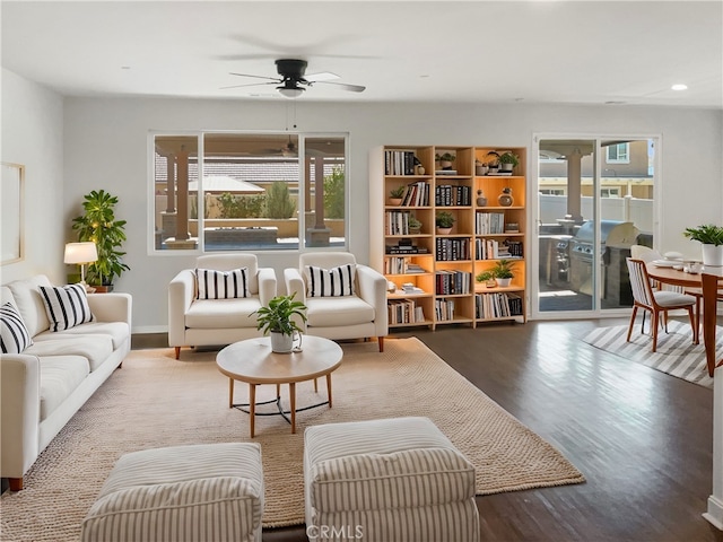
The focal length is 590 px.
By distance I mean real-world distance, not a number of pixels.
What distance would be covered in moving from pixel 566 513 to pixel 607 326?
4465 millimetres

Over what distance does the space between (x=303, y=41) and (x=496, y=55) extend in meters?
1.55

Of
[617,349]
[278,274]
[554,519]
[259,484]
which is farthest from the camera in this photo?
[278,274]

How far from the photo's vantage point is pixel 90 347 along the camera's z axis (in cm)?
411

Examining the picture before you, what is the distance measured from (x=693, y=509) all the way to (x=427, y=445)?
134 cm

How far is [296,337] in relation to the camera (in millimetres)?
4371

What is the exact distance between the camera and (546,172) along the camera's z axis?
7270 millimetres

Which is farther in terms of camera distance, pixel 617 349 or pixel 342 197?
pixel 342 197

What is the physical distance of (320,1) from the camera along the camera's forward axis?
11.1ft

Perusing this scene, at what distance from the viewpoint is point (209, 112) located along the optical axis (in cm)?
657

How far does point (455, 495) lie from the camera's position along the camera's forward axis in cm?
217

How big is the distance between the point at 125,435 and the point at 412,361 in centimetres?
253

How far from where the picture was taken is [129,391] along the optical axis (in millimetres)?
4477

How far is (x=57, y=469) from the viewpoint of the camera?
3143mm

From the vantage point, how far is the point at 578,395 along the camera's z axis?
14.1ft

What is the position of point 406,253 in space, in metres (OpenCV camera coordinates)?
(0.51, -0.20, 6.73)

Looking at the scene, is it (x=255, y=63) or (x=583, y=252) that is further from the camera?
(x=583, y=252)

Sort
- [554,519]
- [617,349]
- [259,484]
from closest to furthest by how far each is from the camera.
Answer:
[259,484] → [554,519] → [617,349]

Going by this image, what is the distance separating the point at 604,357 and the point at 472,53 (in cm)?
293

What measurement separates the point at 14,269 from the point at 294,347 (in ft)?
8.98

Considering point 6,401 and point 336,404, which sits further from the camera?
point 336,404

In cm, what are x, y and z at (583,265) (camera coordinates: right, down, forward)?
(279, -6, 741)

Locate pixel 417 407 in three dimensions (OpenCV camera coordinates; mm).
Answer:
(388, 945, 4086)
